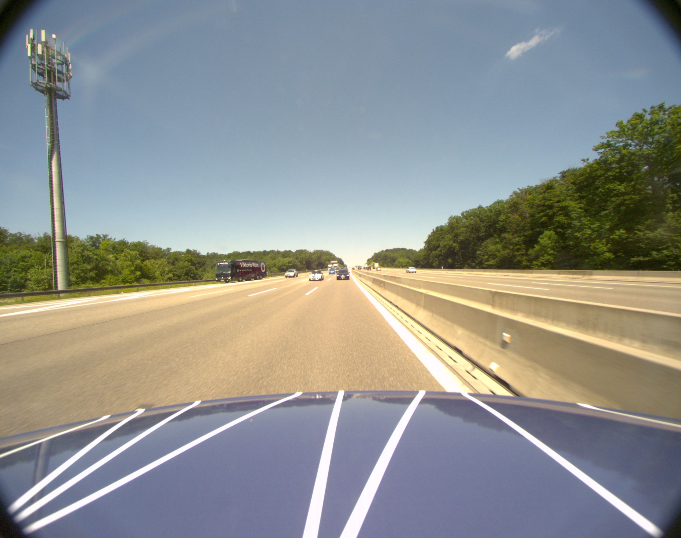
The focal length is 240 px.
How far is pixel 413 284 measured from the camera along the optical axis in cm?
1401

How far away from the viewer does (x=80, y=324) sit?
8114mm

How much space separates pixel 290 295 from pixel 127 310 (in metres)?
7.86

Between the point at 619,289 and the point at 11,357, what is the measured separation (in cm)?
2530

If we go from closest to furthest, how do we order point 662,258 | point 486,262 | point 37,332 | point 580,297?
point 37,332
point 580,297
point 662,258
point 486,262

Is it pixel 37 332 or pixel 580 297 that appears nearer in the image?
pixel 37 332

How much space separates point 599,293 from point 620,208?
4681cm

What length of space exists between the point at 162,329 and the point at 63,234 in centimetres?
5282

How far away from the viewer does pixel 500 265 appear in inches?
2540

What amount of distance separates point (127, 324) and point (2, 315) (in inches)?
338

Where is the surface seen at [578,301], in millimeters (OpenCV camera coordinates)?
(10153, 1284, 10251)

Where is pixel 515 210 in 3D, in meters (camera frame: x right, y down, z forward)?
(46.76, -16.51, 64.56)

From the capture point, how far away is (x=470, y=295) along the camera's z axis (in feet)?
25.3

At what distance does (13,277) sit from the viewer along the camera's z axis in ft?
125

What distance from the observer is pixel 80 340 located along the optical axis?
20.1 ft

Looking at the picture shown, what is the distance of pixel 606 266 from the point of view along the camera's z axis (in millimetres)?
43012

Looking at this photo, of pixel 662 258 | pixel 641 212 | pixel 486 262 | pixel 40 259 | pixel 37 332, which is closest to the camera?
pixel 37 332

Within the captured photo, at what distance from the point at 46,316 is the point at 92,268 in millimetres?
58659

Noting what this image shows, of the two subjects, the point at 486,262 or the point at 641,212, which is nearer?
the point at 641,212

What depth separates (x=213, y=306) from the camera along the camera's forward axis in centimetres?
1148

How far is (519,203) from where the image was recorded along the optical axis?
6337 centimetres

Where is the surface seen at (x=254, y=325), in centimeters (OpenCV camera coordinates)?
(-269, 165, 735)

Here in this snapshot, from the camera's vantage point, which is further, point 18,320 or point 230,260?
point 230,260
